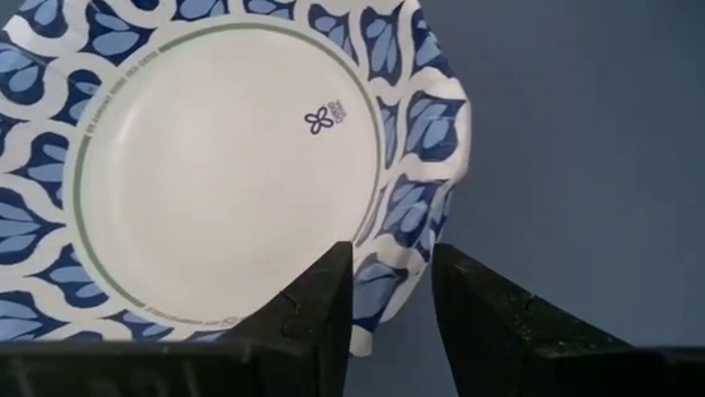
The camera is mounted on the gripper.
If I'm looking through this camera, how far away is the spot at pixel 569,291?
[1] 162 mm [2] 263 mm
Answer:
[1] 162 mm
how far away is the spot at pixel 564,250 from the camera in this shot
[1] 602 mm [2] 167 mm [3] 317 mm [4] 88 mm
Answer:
[2] 167 mm
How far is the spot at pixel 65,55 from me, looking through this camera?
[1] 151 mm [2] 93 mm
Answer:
[1] 151 mm
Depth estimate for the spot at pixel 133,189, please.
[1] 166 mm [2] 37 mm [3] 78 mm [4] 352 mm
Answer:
[1] 166 mm
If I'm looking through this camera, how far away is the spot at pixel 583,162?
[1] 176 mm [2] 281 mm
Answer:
[1] 176 mm
